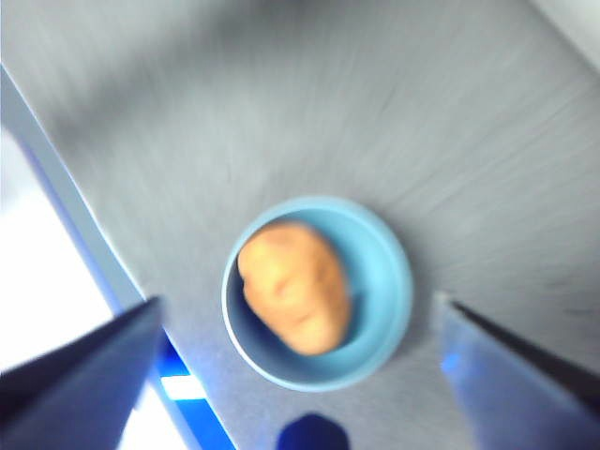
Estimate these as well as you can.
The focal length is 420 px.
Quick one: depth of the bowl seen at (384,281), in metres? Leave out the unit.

0.292

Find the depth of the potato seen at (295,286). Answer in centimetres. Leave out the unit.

26.0

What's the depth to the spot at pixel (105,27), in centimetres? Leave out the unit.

39.1

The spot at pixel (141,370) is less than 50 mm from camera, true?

No

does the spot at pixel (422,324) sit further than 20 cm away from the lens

Yes

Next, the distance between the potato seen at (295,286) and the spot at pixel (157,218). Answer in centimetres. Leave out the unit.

15.5

